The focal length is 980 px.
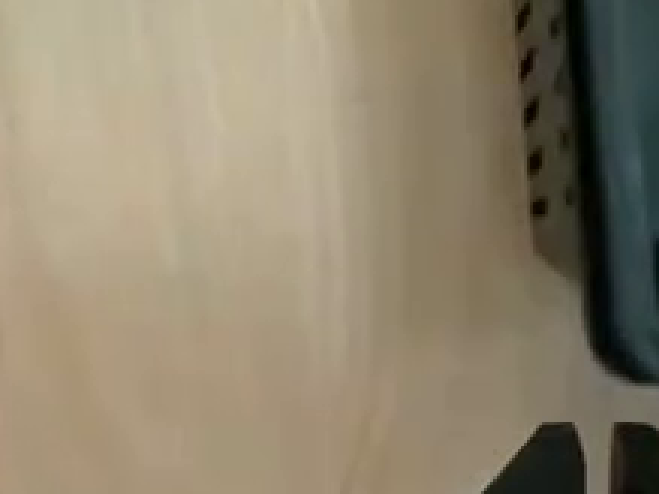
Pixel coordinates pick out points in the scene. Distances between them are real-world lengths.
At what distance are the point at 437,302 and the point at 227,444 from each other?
0.121 feet

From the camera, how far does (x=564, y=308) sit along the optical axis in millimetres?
151

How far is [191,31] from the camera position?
0.14m

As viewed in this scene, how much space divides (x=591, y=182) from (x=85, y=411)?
8.0 cm

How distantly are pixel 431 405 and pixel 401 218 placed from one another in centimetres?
2.9

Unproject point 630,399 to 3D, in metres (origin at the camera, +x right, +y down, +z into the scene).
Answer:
(0.049, 0.025, 0.152)

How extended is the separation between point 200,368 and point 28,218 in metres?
0.03

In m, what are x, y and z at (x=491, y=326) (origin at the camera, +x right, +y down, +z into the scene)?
(0.025, 0.012, 0.149)

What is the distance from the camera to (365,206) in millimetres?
147

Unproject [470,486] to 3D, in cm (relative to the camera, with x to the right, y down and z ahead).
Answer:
(2.2, 3.7, 14.7)

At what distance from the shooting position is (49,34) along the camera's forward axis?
0.14 metres

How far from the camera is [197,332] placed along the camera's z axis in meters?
0.14

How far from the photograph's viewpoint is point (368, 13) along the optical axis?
0.486ft

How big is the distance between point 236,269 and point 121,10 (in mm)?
39

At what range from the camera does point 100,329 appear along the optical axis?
0.14 m

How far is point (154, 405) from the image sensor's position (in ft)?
0.46

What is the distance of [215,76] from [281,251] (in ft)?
0.09

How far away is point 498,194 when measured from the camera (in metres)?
0.15
